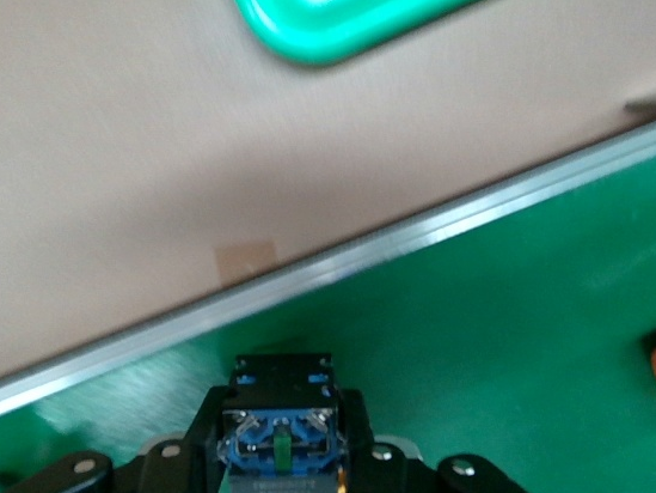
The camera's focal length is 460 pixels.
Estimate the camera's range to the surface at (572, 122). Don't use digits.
eight inches
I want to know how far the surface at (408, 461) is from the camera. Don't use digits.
five inches
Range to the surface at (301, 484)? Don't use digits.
five inches
